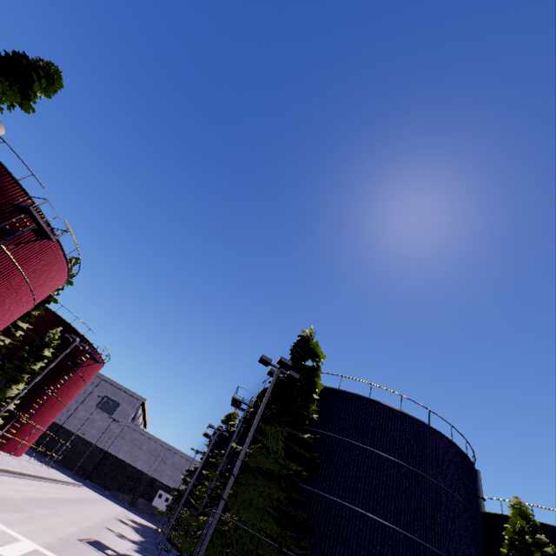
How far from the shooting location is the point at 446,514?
15.5m

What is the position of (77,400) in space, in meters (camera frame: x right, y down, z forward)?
(-40.83, 25.07, 56.69)

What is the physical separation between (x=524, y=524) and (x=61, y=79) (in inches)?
1576

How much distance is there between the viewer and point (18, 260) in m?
18.4

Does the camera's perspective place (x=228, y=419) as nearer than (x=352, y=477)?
No

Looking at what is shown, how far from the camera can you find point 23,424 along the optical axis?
2912 cm

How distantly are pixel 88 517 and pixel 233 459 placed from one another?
37.4 ft

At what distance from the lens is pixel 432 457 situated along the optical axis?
56.2 feet

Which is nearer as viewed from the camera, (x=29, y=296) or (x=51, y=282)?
(x=29, y=296)

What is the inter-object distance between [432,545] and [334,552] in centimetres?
524

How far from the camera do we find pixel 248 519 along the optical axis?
11.2 meters

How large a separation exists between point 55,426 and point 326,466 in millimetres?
61130

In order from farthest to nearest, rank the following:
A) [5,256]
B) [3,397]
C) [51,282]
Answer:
1. [3,397]
2. [51,282]
3. [5,256]

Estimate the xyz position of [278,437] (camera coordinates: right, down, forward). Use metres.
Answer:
(0.02, 8.35, 14.55)

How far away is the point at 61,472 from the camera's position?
46656 mm

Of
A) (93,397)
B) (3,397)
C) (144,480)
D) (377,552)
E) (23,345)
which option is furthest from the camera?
(93,397)

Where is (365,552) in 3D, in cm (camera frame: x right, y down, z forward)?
(424, 1334, 1349)

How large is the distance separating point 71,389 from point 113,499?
28.4 m

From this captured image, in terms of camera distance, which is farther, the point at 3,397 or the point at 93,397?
the point at 93,397

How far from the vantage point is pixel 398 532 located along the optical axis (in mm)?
14188

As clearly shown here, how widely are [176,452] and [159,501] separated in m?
9.49

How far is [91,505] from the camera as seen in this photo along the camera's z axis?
27.4 m

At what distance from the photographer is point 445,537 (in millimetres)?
14789
